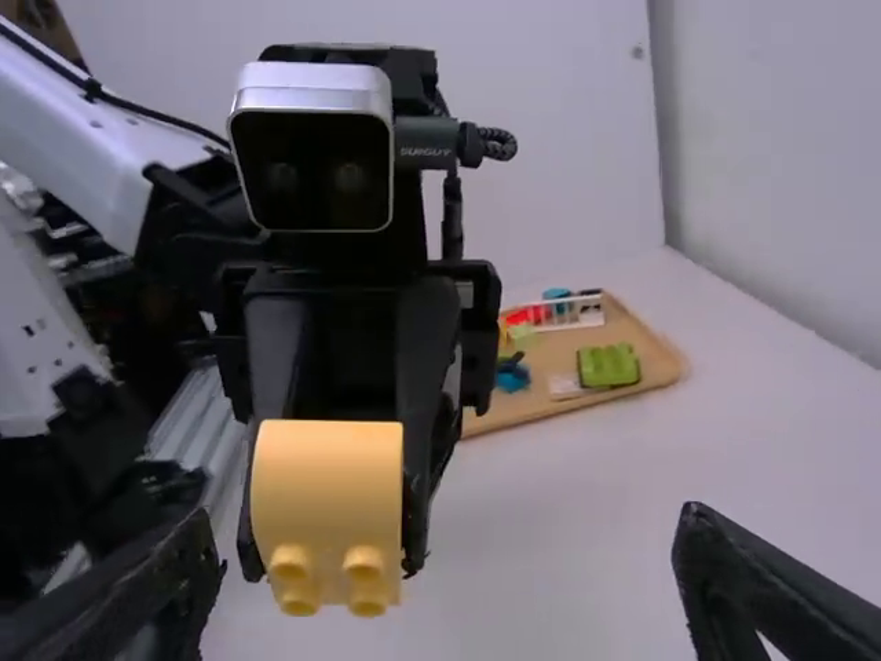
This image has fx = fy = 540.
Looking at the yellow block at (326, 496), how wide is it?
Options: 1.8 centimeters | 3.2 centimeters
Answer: 3.2 centimeters
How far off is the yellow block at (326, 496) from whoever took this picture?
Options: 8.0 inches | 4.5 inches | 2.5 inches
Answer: 4.5 inches
